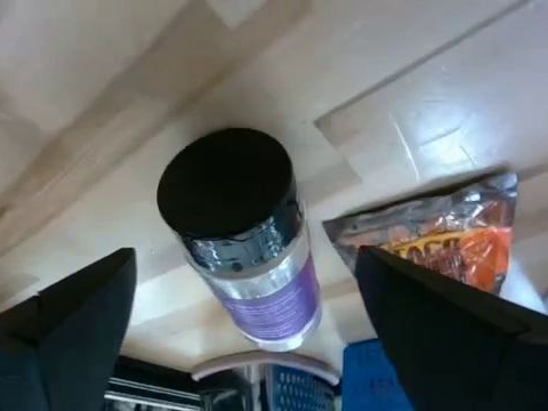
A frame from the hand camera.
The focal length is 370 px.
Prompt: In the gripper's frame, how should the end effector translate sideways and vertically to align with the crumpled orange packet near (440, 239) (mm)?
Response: 94 millimetres to the right, then 22 millimetres down

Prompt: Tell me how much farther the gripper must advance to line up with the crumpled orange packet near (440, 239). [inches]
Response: 2.5 inches

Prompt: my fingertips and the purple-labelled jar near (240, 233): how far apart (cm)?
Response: 1.3 centimetres

